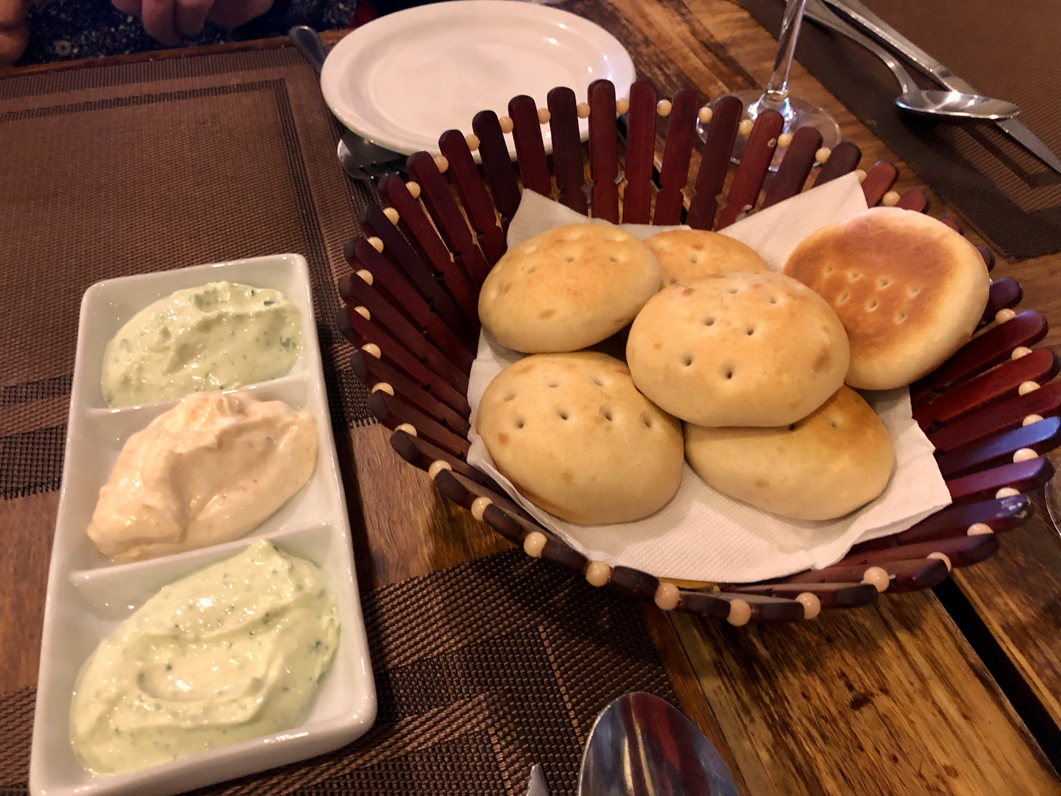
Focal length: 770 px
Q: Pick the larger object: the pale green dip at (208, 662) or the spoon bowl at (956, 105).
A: the pale green dip
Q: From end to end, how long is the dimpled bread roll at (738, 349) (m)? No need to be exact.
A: ~0.07 m
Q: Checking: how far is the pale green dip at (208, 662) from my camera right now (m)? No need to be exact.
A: ~0.23 m
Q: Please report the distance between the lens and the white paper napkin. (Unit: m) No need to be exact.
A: ~0.27 m
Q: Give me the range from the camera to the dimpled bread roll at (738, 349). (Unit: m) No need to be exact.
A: ~0.25 m
